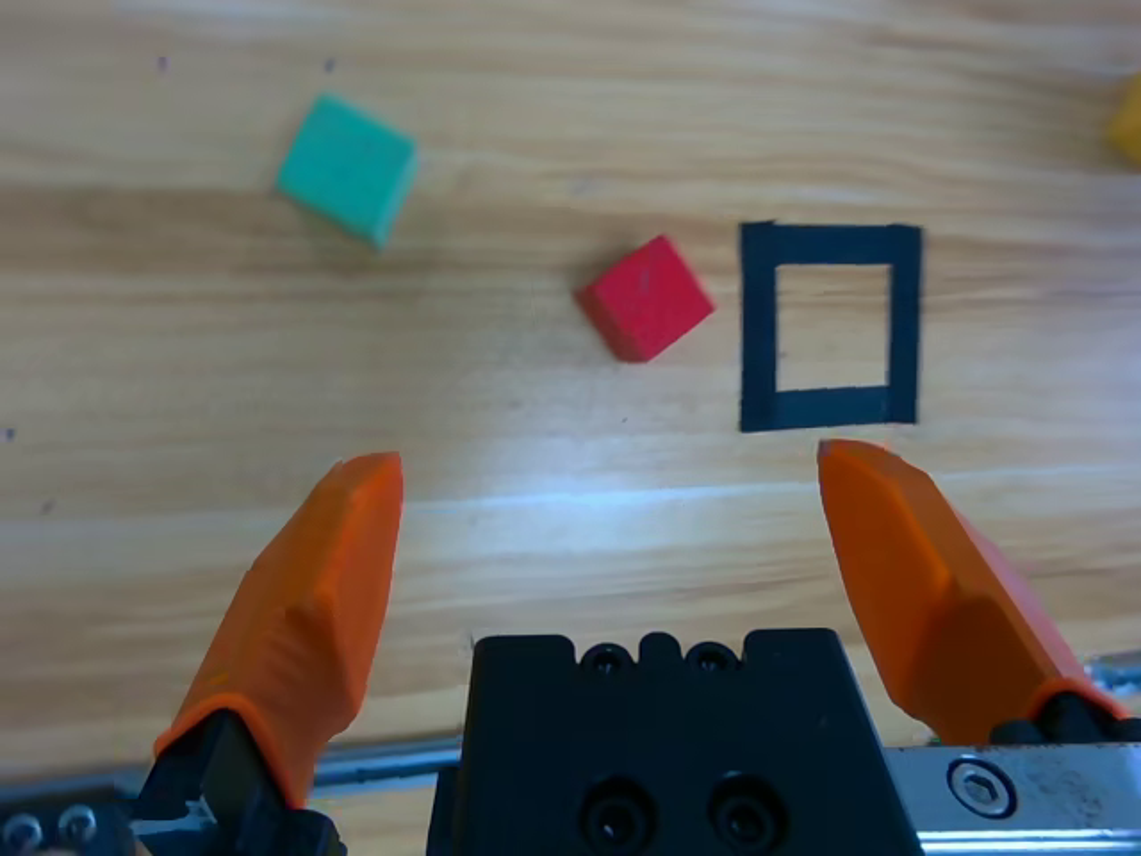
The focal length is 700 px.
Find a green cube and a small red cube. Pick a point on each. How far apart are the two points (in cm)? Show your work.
Green cube: at (350, 168), depth ≈ 27.0 cm
Small red cube: at (648, 302), depth ≈ 29.5 cm
Offset in the image plane ≈ 12.7 cm
Depth offset = 29.5 − 27.0 = 2.5 cm
Distance = √(offset in the image plane² + depth offset²) = √(12.7² + 2.5²) = 12.9 cm
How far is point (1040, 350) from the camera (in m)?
0.38
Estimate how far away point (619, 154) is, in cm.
32.9
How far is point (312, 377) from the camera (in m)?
0.31
